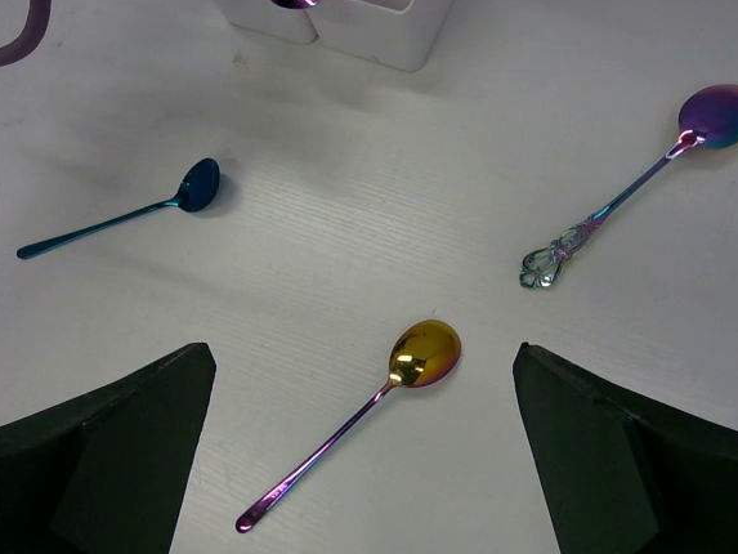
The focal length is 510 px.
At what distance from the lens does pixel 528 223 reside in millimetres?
356

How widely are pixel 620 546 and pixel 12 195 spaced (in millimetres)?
532

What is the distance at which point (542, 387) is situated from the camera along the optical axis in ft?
0.411

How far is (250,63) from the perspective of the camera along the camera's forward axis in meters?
0.429

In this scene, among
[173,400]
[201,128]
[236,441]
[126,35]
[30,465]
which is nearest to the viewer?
[30,465]

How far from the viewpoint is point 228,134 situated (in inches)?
16.50

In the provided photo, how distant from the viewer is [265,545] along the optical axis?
0.347m

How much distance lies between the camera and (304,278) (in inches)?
14.98

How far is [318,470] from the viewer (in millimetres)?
351

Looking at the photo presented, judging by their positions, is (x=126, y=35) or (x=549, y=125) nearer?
(x=549, y=125)

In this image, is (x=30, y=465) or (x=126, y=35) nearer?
(x=30, y=465)

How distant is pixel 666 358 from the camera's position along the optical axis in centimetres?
32.2

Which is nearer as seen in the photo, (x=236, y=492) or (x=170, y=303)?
(x=236, y=492)

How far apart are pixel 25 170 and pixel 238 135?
21.2 centimetres

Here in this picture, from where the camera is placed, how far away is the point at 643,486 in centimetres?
7.9

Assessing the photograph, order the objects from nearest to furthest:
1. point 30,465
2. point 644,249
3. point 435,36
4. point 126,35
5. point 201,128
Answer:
point 30,465 → point 644,249 → point 435,36 → point 201,128 → point 126,35

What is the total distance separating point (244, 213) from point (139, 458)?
0.316 m

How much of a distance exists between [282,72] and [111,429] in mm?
385

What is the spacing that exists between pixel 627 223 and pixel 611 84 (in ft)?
0.341

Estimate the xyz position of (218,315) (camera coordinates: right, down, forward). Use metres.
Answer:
(-0.116, 0.029, 0.389)

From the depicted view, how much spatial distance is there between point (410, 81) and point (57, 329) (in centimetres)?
35.2

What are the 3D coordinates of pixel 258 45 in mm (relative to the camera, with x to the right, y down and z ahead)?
(-94, -197, 431)

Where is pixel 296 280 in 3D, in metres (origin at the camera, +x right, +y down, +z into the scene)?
(-0.054, 0.002, 0.382)
